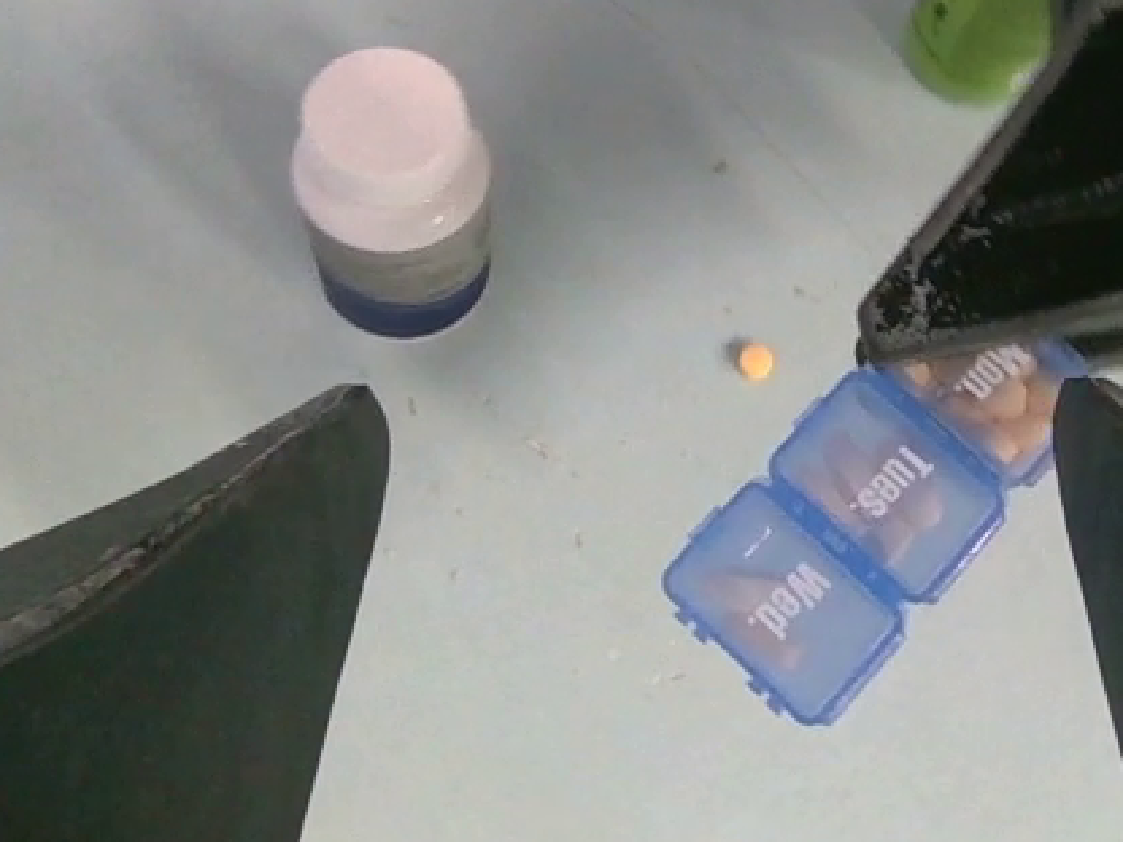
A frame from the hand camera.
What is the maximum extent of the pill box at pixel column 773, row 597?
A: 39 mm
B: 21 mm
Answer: A
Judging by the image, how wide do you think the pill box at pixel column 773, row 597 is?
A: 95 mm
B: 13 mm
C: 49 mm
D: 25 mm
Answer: D
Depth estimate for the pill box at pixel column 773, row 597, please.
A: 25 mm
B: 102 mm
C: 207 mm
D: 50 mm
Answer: C
